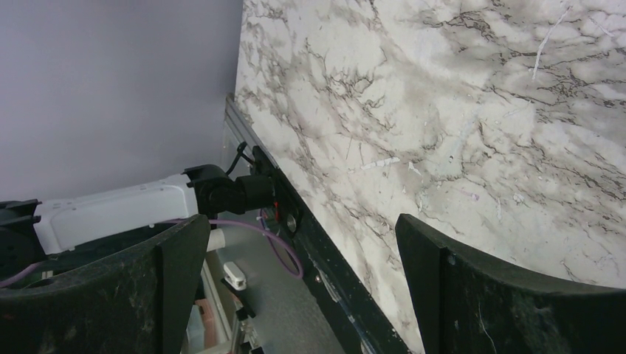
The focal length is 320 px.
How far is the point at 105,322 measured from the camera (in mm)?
74

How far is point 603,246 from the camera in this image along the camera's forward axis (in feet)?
0.629

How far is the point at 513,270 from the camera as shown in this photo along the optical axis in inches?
3.21

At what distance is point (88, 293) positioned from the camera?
69 mm

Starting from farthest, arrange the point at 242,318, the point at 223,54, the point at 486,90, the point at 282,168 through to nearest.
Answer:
the point at 242,318 > the point at 223,54 > the point at 282,168 > the point at 486,90

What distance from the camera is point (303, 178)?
1.631 feet

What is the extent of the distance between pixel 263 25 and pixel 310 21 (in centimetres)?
15.5

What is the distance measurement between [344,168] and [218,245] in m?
0.683

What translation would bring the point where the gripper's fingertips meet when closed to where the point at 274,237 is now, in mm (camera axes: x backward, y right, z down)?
(-456, -69, 93)

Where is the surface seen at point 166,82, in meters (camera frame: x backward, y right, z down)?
(-0.662, -0.310, -0.200)

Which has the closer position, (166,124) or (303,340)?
(303,340)

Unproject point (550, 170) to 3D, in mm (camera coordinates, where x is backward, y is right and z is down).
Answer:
(-210, 156, -6)

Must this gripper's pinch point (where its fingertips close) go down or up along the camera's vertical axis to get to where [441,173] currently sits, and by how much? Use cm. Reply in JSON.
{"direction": "up", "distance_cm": 2.3}

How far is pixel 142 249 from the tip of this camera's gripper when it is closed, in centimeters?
6.9

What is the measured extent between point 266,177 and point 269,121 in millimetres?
100

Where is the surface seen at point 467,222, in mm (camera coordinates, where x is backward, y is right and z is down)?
(-268, 128, 36)

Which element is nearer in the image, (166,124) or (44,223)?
(44,223)

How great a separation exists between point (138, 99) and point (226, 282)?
0.501 m

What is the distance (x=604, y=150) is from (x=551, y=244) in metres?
0.069

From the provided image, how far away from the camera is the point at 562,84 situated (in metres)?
0.197

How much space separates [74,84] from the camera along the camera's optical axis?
23.08 inches

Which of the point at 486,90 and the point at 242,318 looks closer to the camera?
the point at 486,90

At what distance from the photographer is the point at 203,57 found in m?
0.665

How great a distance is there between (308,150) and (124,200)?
26.7cm

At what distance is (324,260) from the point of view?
478 mm

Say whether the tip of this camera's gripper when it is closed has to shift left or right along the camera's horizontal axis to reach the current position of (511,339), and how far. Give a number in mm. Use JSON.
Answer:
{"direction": "right", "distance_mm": 47}

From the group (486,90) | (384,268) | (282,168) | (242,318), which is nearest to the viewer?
(486,90)
